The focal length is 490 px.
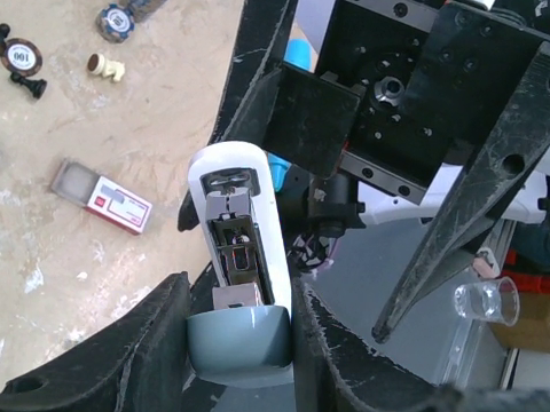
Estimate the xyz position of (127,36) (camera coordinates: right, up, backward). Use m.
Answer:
(-0.172, 0.198, -0.567)

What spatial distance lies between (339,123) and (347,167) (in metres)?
0.029

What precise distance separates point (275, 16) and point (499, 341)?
3194 millimetres

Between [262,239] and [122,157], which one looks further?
[122,157]

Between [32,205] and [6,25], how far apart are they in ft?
0.592

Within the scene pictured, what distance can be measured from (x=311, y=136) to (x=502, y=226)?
108.0 cm

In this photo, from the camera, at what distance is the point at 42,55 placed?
1.670ft

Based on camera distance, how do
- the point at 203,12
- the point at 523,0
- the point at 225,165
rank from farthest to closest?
the point at 203,12 > the point at 523,0 > the point at 225,165

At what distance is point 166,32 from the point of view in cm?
61.9

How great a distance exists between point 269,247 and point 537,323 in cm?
304.2

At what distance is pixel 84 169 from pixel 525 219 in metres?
0.469

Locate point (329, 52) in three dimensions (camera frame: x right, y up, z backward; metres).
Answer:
(0.025, 0.072, -0.229)

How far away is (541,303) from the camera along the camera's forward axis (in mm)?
2762

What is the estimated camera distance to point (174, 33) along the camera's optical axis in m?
0.628

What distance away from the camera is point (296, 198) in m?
0.496

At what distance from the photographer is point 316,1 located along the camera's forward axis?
76.4 cm

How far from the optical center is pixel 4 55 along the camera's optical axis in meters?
0.479

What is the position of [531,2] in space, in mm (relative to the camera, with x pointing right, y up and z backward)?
(125, 99, -240)

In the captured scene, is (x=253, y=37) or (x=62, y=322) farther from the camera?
(x=62, y=322)

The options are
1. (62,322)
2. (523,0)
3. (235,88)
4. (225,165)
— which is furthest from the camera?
(62,322)

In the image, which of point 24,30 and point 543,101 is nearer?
point 543,101

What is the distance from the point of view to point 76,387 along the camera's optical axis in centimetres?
6.9

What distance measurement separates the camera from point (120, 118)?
559 mm
